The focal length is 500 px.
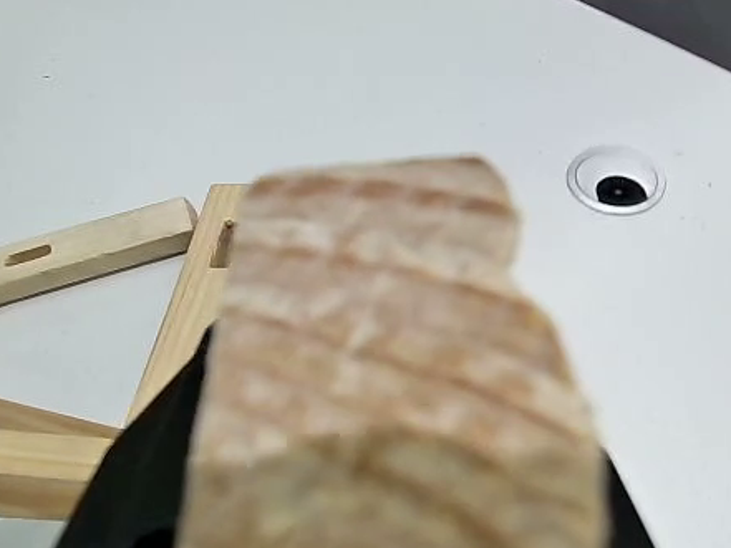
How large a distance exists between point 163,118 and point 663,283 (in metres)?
0.344

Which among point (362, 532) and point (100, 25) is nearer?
point (362, 532)

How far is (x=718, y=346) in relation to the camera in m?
0.232

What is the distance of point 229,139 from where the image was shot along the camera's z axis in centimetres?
34.9

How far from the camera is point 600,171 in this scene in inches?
11.42

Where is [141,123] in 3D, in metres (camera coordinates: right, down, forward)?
(-0.167, -0.112, 0.372)

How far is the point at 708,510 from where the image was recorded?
0.663ft

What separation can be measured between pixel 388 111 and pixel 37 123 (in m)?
0.277

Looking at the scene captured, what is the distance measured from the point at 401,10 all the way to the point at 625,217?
0.794 ft

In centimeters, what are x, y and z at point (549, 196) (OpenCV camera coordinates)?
(10.5, -4.5, 28.7)

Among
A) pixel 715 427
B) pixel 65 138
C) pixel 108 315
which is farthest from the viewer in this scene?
pixel 65 138

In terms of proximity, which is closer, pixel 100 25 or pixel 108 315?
pixel 108 315

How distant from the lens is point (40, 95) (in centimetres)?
41.0

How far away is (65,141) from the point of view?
375 millimetres

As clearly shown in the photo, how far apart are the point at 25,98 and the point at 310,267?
0.456m

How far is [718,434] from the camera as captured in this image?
0.215 m

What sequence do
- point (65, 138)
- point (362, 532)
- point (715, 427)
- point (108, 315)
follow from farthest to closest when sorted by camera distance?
point (65, 138), point (108, 315), point (715, 427), point (362, 532)

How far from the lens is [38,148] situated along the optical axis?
376 mm

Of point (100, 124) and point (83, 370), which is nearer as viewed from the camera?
point (83, 370)

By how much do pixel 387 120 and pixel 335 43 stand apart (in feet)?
0.320

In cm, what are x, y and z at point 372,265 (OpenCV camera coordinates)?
(0.1, -0.1, 7.5)

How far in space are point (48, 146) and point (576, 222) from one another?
372 mm

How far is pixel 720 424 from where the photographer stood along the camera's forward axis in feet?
0.711
